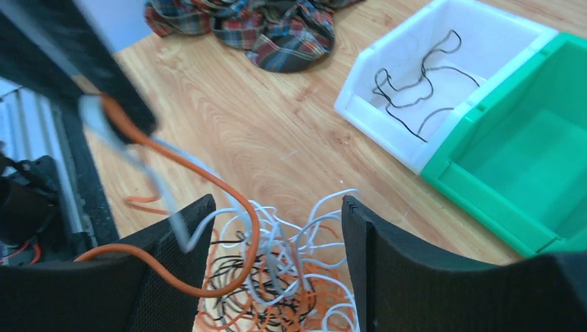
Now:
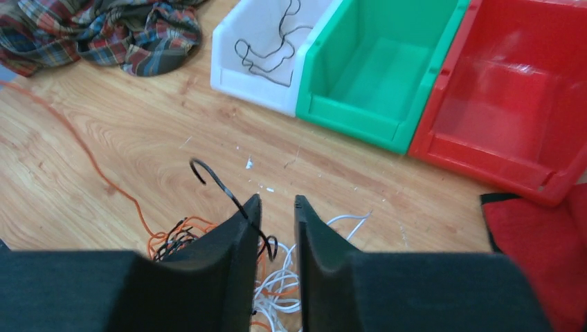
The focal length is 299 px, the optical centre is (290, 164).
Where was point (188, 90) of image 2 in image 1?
[305, 98]
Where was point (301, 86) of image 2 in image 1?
[441, 147]
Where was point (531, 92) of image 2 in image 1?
out of view
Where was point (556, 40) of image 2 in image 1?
out of view
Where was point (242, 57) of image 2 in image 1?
[378, 86]
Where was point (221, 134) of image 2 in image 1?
[328, 160]
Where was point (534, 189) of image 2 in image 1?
out of view
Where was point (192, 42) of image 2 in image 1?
[324, 50]
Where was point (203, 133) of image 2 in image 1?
[308, 152]
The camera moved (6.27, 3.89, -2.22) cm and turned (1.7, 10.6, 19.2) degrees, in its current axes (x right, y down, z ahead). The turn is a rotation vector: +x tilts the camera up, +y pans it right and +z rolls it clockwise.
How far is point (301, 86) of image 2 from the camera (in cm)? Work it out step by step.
In image 1: (441, 147)
Lens distortion: small
Without the rotation = (441, 147) rotated by (-1.7, -10.6, -19.2) degrees = (366, 120)
Shift in x = 366 - 301 = 65 px
Pixels from centre = 366 - 290 = 76 px
Depth = (focal length * move right - pixels from centre * move ahead) / shift = (299 * 6.27 - 76 * (-2.22)) / 65 = (1874.73 - (-168.72)) / 65 = 2043.45 / 65 = 31.4 cm
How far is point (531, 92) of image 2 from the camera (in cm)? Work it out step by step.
In image 1: out of view, so can't triangulate
Depth: about 31.4 cm
